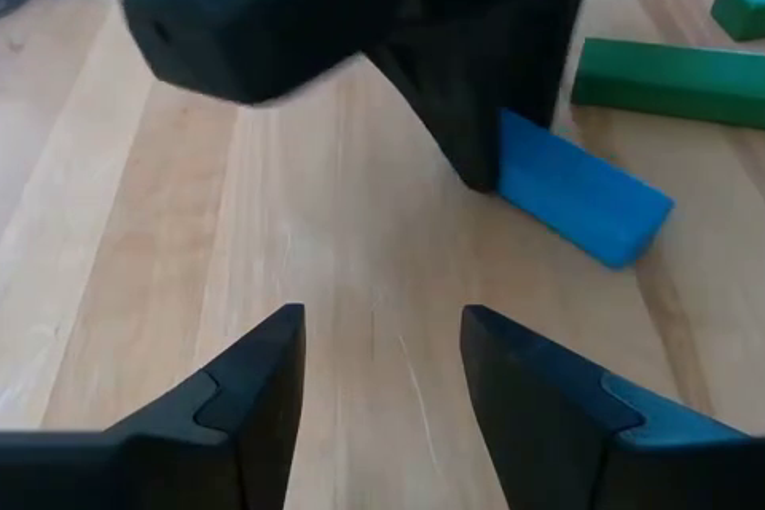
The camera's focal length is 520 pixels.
If a scanner moves across this frame right to left, which of the blue block at (593, 203) or the green bar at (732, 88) gets scanned earlier?
the green bar
If I tell someone standing where the camera is to look right of the green bar to find the blue block at (593, 203), is that correct advice?
no
